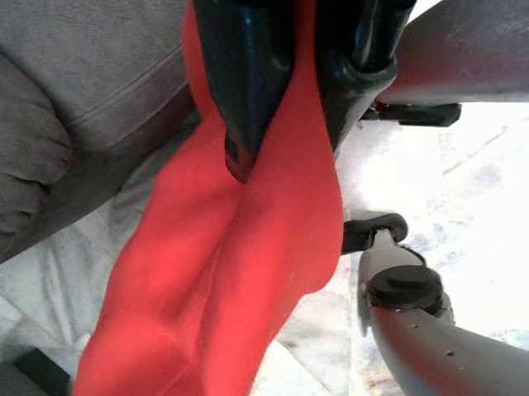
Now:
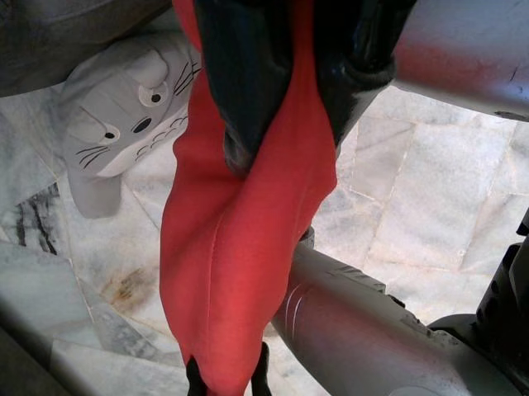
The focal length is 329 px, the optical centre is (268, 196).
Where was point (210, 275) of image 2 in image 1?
on the gripper
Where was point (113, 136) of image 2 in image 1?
hidden
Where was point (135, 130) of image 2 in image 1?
hidden
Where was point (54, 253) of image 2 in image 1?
hidden
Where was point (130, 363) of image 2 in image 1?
out of view
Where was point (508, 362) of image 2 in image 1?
out of view
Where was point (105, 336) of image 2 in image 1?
out of view
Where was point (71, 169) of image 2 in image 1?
hidden
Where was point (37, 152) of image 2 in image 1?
[114, 257]
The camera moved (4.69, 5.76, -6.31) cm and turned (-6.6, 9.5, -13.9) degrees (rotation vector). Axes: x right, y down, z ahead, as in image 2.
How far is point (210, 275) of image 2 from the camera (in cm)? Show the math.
In image 1: it moves with the camera, so can't triangulate
Depth by eye ~ 7.5 cm
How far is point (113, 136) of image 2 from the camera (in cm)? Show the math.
In image 1: hidden, so can't triangulate
Depth by eye ~ 63.1 cm
